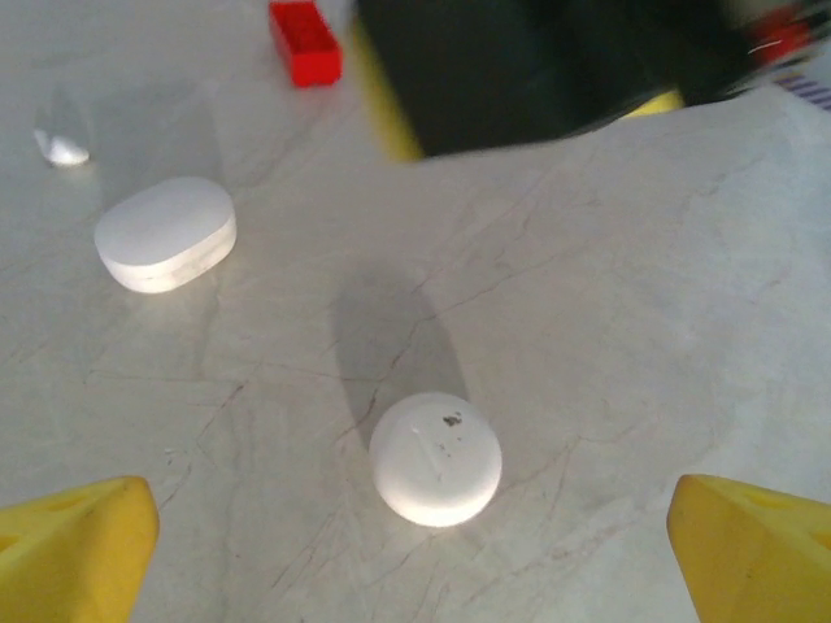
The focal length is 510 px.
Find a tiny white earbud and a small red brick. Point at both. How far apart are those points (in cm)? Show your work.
Tiny white earbud: at (60, 142), depth ≈ 25.2 cm
Small red brick: at (305, 24), depth ≈ 32.1 cm
Gap in the image plane ≈ 14.6 cm
Depth gap = 32.1 − 25.2 = 6.9 cm
Total distance = √(gap in the image plane² + depth gap²) = √(14.6² + 6.9²) = 16.1 cm
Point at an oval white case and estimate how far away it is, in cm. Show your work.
Pixel: (164, 234)
Edge pixels: (105, 266), (233, 202)
Apparent span = √((233 − 105)² + (266 − 202)²) = 143 px
Physical span ≈ 5.8 cm
Distance = focal length × physical span ÷ apparent span = 510 × 5.8 ÷ 143 = 20.7 cm
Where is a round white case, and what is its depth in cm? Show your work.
Pixel: (435, 457)
Edge pixels: (435, 392), (435, 526)
Apparent span = 526 − 392 = 134 px
Physical span ≈ 4.8 cm
Distance = focal length × physical span ÷ apparent span = 510 × 4.8 ÷ 134 = 18.3 cm
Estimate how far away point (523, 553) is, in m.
0.187
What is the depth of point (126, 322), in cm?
21.4
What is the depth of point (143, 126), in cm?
28.1
